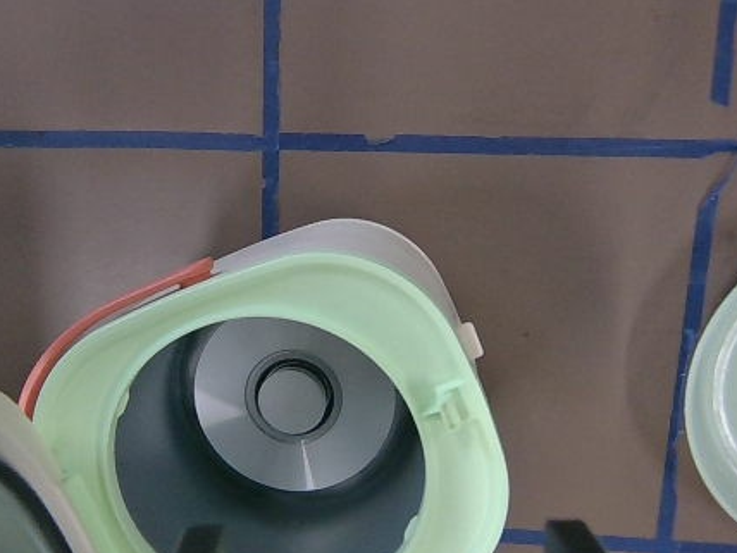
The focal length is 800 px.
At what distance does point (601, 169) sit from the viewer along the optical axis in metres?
0.449

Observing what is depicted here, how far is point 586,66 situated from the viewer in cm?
43.7

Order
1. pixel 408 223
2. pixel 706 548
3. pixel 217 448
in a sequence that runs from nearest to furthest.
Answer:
pixel 217 448 < pixel 408 223 < pixel 706 548

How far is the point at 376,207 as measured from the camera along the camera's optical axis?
0.462m

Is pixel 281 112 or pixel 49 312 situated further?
pixel 49 312

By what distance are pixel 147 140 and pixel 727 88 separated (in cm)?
32.4

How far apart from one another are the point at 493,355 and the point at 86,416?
0.799ft

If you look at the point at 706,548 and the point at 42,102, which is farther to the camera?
the point at 706,548

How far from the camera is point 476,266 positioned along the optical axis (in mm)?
465

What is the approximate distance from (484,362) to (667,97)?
179 millimetres

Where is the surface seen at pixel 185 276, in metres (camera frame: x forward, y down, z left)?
(0.330, 0.000, 0.077)

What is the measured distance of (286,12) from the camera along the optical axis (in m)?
0.440

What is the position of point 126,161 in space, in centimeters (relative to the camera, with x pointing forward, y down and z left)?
(46.5, -6.8, 14.3)

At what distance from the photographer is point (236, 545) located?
0.395m

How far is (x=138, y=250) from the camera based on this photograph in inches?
18.79

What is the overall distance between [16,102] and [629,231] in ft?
1.195

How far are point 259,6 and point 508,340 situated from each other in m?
0.239

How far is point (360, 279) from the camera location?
0.303 meters

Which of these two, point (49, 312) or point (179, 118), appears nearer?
point (179, 118)

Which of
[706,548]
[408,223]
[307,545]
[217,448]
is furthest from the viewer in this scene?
[706,548]

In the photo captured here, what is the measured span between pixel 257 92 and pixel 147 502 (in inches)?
9.05

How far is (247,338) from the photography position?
1.379 ft

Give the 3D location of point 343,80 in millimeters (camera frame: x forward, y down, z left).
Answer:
(447, -111, 14)
